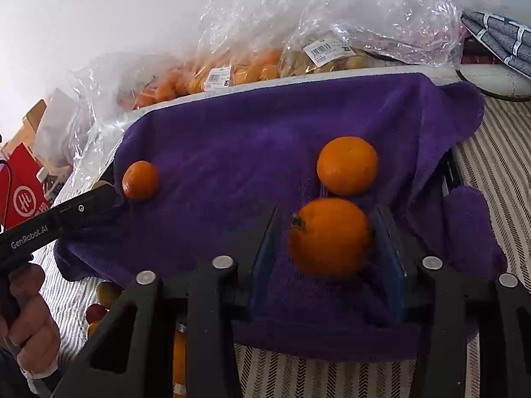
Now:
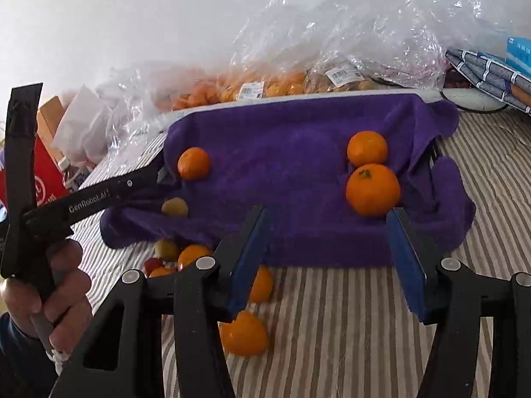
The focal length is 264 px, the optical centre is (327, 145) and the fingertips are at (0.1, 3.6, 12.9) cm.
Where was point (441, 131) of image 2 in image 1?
[459, 130]
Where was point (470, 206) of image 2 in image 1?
[500, 259]
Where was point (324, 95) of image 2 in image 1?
[298, 80]
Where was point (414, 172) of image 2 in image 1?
[419, 202]
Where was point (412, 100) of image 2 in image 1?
[417, 82]
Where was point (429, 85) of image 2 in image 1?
[441, 61]
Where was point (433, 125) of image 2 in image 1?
[448, 119]
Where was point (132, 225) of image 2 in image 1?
[79, 261]
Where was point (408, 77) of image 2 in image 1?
[411, 50]
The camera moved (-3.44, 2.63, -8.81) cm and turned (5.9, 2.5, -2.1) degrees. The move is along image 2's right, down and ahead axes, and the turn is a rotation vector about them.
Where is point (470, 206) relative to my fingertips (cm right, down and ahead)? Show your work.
Match in image 1: (500, 259)
Lens distortion: too large to triangulate
Estimated depth ≈ 19.2 cm
Right of the camera ≈ 11.9 cm
Down from the camera ≈ 5.1 cm
From the fingertips = (right, down, depth) − fingertips = (11.9, 5.1, 19.2) − (0.1, 3.6, 12.9) = (11.8, 1.5, 6.3) cm
If I closed now, would that point be between the fingertips? no
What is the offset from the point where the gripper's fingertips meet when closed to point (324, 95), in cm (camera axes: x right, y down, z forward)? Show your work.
Match in image 1: (298, 80)
Lens distortion: small
With the camera's turn undone = (298, 80) rotated by (-5.9, -2.5, 2.1) degrees = (289, 107)
Parallax in x = 289 − 324 = -35 px
Pixels from centre = 289 − 327 = -38 px
Depth = (focal length × move right − pixels from centre × move ahead) / parallax = (264 × (-3.44) − (-38) × (-8.81)) / (-35) = (-908.16 − 334.78) / (-35) = -1242.94 / (-35) = 35.5 cm
Right of the camera = (x − centre x) × depth / focal length = (324 − 327) × 35.5 / 264 = -0.4 cm
Down from the camera = (y − centre y) × depth / focal length = (95 − 145) × 35.5 / 264 = -6.7 cm
From the fingertips = (right, down, depth) − fingertips = (-0.4, -6.7, 35.5) − (0.1, 3.6, 12.9) = (-0.5, -10.3, 22.6) cm
If I closed now, would that point be between the fingertips? no
